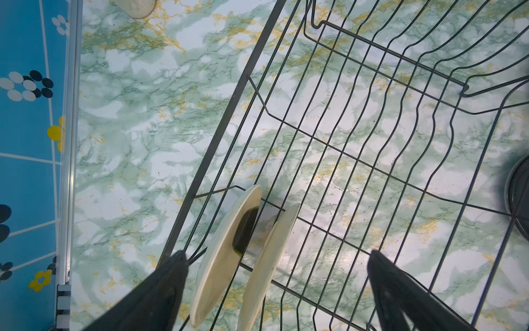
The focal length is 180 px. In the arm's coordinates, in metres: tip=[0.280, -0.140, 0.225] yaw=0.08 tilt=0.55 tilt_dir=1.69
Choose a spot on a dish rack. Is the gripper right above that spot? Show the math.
Dish rack: at (441, 77)
Going straight down, the gripper lands at: (276, 198)
Error right in the picture ≈ 0.277 m
Error up in the picture ≈ 0.186 m
Picture right, in the arm's axes = (cos(yaw), sin(yaw)) = (cos(0.08), sin(0.08)) = (0.997, 0.080)
Picture up, in the arm's axes = (-sin(yaw), cos(yaw)) = (-0.080, 0.997)
Move = error right × picture right + error up × picture up = 0.277 × (0.997, 0.080) + 0.186 × (-0.080, 0.997) = (0.261, 0.208) m
Goal = tip + move = (0.280, -0.140) + (0.261, 0.208) = (0.541, 0.068) m
Distance to move = √(0.261² + 0.208²) = 0.334 m
Lined up (within 0.02 m)? 0.334 ≥ 0.02, so no
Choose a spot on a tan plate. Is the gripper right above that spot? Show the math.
Tan plate: at (263, 271)
Going straight down, the gripper lands at: (276, 198)
Error right in the picture ≈ -0.011 m
Error up in the picture ≈ -0.043 m
Picture right, in the arm's axes = (cos(yaw), sin(yaw)) = (cos(0.08), sin(0.08)) = (0.997, 0.080)
Picture up, in the arm's axes = (-sin(yaw), cos(yaw)) = (-0.080, 0.997)
Move = error right × picture right + error up × picture up = -0.011 × (0.997, 0.080) + (-0.043) × (-0.080, 0.997) = (-0.008, -0.044) m
Goal = tip + move = (0.280, -0.140) + (-0.008, -0.044) = (0.272, -0.184) m
Distance to move = √((-0.008)² + (-0.044)²) = 0.045 m
Lined up (within 0.02 m)? 0.045 ≥ 0.02, so no
